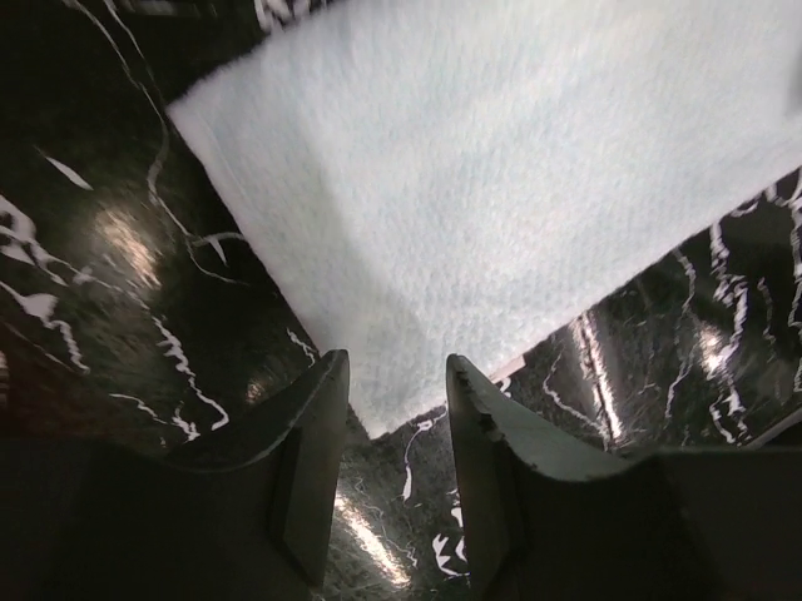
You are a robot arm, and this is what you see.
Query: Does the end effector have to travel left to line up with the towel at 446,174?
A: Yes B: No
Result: B
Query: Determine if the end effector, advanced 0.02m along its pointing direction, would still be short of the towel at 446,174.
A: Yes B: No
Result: A
